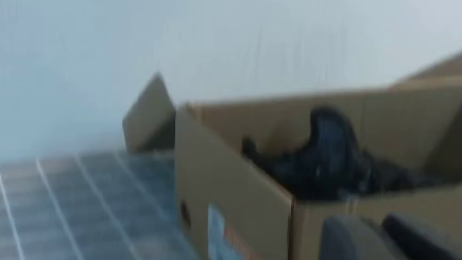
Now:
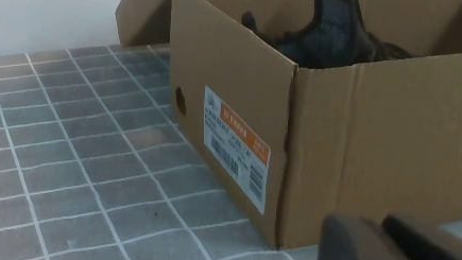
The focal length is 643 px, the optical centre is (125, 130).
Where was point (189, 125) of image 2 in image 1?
[194, 237]
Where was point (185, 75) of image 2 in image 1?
[189, 190]
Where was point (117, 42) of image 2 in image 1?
[123, 148]
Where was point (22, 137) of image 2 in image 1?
[33, 250]
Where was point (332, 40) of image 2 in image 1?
[329, 160]
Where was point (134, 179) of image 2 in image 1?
out of view
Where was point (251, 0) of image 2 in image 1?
[250, 119]
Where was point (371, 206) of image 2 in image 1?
out of view
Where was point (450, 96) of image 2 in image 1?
[440, 224]
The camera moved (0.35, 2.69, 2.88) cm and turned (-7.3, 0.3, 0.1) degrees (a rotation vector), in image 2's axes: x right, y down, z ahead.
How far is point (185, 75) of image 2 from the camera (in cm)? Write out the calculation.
In image 1: (189, 190)
Lens distortion: small
With the camera's turn undone = (189, 190) rotated by (7.3, -0.3, -0.1) degrees = (185, 108)
Disparity in y = 108 - 75 = 33 px
Pixels from centre = 108 - 130 = -22 px
Depth = (focal length * move down - pixels from centre * move ahead) / disparity = (643 * 2.69 - (-22) * 2.88) / 33 = (1729.67 - (-63.36)) / 33 = 1793.03 / 33 = 54.3 cm
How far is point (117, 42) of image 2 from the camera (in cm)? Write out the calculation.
In image 1: (123, 148)
Lens distortion: small
With the camera's turn undone = (123, 148) rotated by (7.3, -0.3, -0.1) degrees = (120, 66)
Disparity in y = 66 - 42 = 24 px
Pixels from centre = 66 - 130 = -64 px
Depth = (focal length * move down - pixels from centre * move ahead) / disparity = (643 * 2.69 - (-64) * 2.88) / 24 = (1729.67 - (-184.32)) / 24 = 1913.99 / 24 = 79.7 cm
